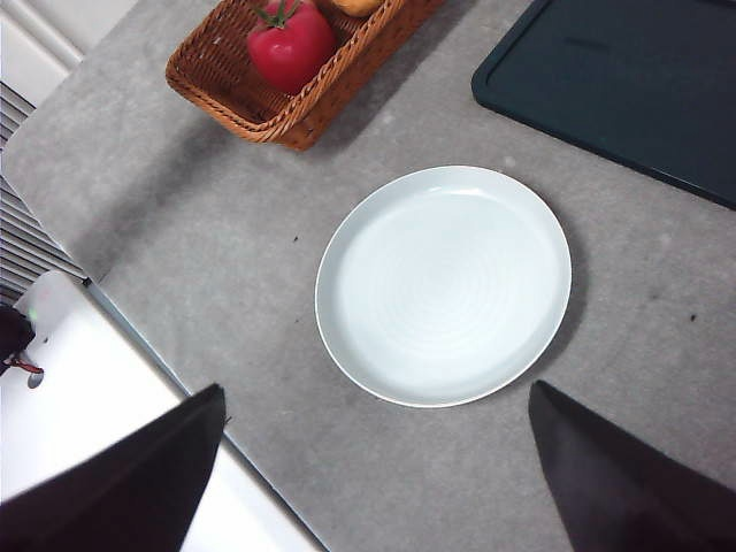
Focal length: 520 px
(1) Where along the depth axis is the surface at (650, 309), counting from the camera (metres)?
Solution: Roughly 0.327 metres from the viewpoint.
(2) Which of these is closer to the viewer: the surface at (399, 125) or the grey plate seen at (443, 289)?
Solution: It looks like the grey plate seen at (443, 289) is nearer.
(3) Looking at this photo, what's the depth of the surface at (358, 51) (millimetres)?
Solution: It's 433 millimetres away.
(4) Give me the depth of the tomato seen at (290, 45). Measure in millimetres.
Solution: Its depth is about 458 millimetres.
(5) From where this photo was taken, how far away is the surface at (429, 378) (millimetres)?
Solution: It's roughly 355 millimetres from the lens.
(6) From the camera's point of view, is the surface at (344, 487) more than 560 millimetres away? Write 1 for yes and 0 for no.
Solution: 0
